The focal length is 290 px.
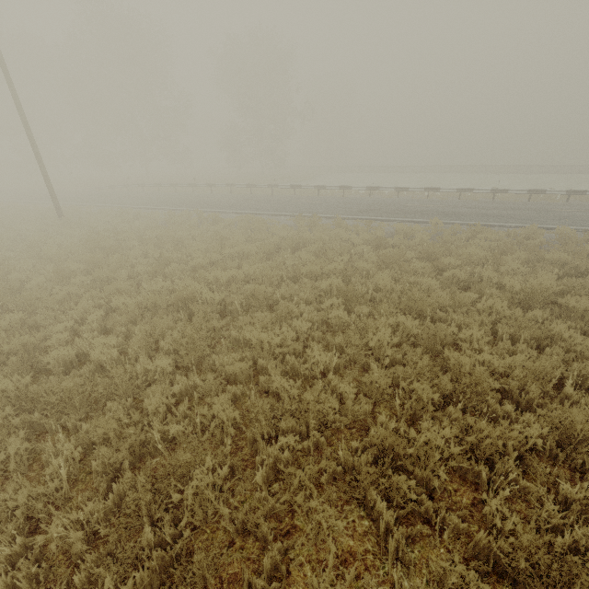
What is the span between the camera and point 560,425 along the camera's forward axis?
3.85 meters

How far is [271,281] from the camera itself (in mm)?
8156

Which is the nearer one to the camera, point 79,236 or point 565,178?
point 79,236

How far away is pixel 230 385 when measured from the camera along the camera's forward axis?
16.8ft

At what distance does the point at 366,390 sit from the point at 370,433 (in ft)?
2.96

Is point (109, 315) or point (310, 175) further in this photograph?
point (310, 175)

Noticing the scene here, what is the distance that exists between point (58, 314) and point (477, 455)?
8485 mm

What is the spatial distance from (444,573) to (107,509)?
3.50 m

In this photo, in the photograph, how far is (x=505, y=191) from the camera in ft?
62.1

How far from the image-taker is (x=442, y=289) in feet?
25.4

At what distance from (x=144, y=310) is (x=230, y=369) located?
3.70m

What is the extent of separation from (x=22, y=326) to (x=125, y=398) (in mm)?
3676

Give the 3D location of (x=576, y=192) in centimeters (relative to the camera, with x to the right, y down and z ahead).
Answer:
(1703, -614, 1778)

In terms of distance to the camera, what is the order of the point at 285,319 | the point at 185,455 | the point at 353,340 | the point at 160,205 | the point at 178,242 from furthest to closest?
1. the point at 160,205
2. the point at 178,242
3. the point at 285,319
4. the point at 353,340
5. the point at 185,455

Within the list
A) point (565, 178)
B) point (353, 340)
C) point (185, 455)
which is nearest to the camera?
point (185, 455)

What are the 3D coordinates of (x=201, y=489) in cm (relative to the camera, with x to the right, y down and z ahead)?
(-97, 202, 306)

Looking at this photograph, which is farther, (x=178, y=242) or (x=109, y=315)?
(x=178, y=242)

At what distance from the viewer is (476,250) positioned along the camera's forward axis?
9.41m

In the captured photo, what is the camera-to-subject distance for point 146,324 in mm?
6375

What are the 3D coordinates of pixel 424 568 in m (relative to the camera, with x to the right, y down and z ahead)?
(1.25, 2.63, 2.83)
